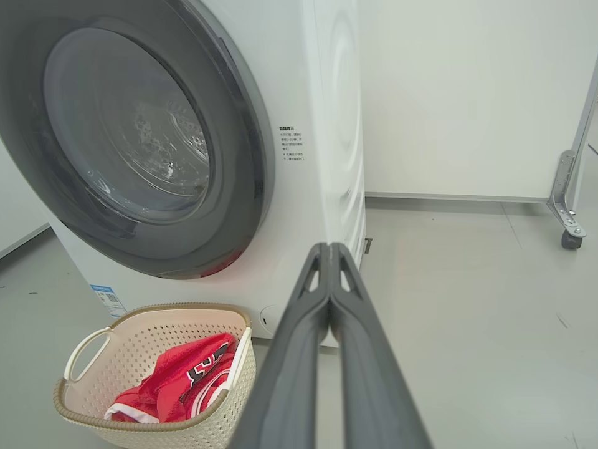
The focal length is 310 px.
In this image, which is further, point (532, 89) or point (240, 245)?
point (532, 89)

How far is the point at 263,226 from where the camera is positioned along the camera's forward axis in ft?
1.618

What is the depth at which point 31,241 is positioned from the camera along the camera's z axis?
1.285 m

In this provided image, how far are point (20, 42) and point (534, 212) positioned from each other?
4.301 ft

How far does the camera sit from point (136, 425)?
1.414ft

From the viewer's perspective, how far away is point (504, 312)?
25.88 inches

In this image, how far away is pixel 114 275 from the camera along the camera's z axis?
666 millimetres

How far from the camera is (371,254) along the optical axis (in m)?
0.910

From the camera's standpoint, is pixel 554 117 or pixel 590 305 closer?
pixel 590 305

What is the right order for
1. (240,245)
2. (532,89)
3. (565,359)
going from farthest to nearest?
1. (532,89)
2. (565,359)
3. (240,245)

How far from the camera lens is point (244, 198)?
42.5cm

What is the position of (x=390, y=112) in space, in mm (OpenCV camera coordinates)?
(264, -325, 900)

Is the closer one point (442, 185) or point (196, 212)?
point (196, 212)

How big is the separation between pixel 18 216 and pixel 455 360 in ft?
4.778

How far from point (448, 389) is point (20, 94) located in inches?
33.40

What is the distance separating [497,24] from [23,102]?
96.8 centimetres

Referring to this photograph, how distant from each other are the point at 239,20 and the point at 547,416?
0.731m

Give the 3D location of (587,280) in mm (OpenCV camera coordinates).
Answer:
(711, 137, 695)

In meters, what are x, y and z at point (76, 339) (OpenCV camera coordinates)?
(-0.552, 0.284, 0.763)

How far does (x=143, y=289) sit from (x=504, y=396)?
28.82 inches

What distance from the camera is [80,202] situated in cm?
55.9

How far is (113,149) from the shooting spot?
1.810ft

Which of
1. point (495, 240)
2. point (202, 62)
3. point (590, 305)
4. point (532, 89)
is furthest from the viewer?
point (495, 240)
